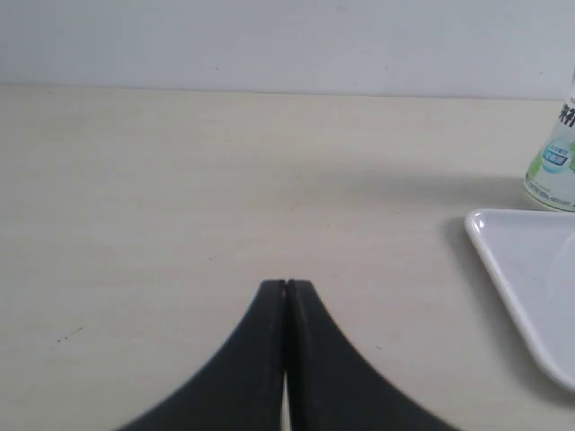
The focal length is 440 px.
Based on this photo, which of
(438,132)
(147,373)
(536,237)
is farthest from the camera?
(438,132)

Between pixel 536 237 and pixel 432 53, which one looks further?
pixel 432 53

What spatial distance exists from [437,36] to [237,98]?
31.0cm

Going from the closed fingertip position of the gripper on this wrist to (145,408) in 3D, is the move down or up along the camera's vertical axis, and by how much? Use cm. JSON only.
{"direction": "down", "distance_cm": 9.8}

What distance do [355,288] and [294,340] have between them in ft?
0.914

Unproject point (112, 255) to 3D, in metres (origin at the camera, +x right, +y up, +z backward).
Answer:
(-0.148, -0.051, -0.380)

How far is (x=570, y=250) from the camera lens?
1.366 ft

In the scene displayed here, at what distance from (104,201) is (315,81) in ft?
1.259

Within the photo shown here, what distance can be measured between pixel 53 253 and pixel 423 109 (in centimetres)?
53.1

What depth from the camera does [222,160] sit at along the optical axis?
1.695ft

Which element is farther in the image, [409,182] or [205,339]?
[409,182]

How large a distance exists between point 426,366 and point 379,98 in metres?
0.479

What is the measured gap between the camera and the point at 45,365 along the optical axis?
294 mm

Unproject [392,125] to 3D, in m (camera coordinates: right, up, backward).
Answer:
(0.149, 0.098, -0.619)

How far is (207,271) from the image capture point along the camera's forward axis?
14.54 inches

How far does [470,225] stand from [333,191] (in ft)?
0.455

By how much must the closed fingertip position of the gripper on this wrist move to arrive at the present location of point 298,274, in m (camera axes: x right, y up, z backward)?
(0.009, -0.035, -0.252)

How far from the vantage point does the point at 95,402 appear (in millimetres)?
275

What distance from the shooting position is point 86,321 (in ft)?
1.064

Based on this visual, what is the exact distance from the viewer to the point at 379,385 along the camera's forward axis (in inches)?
2.80

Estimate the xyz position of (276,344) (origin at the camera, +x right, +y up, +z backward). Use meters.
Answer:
(-0.002, -0.029, -0.085)

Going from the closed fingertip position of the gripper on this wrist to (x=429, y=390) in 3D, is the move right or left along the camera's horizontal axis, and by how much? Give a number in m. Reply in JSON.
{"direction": "right", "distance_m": 0.092}

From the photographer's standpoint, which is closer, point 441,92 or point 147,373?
point 147,373

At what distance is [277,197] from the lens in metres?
0.462

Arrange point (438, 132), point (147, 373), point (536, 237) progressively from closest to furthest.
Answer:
point (147, 373), point (536, 237), point (438, 132)

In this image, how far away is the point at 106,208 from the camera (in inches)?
17.00

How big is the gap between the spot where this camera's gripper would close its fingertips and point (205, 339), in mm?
216
